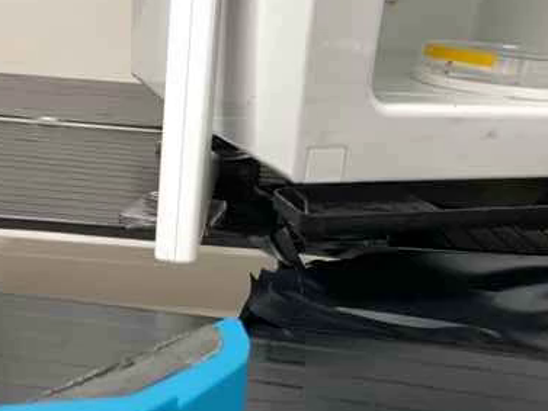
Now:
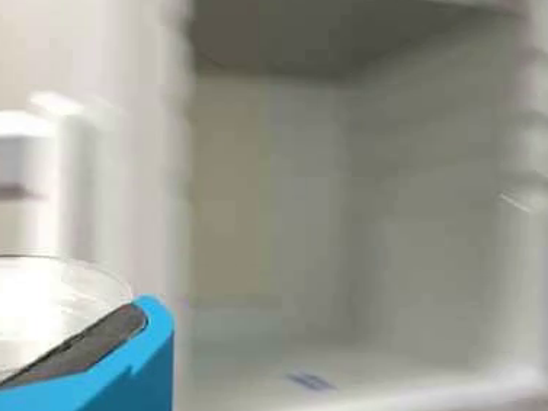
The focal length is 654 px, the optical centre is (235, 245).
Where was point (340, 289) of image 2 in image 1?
[472, 1]
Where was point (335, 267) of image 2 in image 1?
out of view
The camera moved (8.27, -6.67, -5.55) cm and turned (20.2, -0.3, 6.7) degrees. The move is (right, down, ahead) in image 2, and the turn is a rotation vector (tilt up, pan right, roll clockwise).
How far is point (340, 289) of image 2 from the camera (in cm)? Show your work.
In image 1: (472, 1)
Lens distortion: small
Corrected for the turn = (472, 1) rotated by (-20.2, 0.3, -6.7) degrees = (444, 217)
Shift in x = 444 - 340 = 104 px
Pixels from centre = 444 - 235 = 209 px
Depth = (focal length * move right - pixels from centre * move ahead) / shift = (654 * 8.27 - 209 * (-5.55)) / 104 = (5408.58 - (-1159.95)) / 104 = 6568.53 / 104 = 63.2 cm
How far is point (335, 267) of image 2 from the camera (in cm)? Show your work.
In image 1: out of view, so can't triangulate
Depth by eye ≈ 64.3 cm
